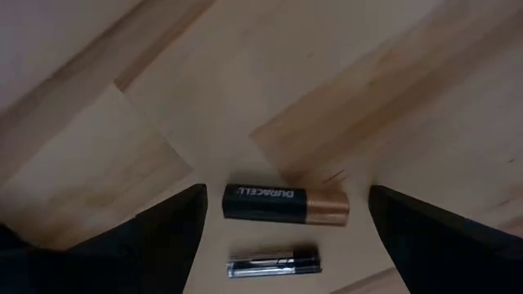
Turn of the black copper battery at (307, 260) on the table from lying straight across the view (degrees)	12
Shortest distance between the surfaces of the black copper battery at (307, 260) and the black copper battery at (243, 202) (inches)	0.8
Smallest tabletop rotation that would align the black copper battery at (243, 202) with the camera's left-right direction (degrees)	4
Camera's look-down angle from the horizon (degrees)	67
